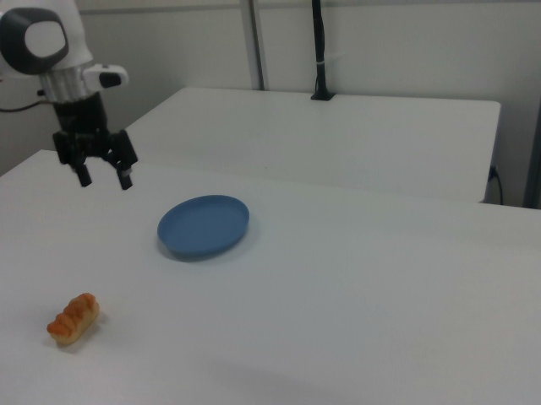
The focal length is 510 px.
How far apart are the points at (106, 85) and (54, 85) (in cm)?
7.6
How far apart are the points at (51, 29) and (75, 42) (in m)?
0.066
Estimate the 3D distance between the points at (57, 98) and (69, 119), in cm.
3.7
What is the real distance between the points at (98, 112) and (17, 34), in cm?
18.4
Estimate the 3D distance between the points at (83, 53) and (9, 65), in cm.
13.0
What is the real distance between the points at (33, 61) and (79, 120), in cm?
13.6
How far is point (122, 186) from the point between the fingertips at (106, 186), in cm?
5.0
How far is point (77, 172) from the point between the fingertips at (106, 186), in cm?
5.7
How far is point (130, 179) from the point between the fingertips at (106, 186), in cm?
5.8
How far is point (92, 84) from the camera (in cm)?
79.6
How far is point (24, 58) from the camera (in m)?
0.680
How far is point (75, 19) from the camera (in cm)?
76.6
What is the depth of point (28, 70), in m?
0.697
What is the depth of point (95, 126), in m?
0.826
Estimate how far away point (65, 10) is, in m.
0.748
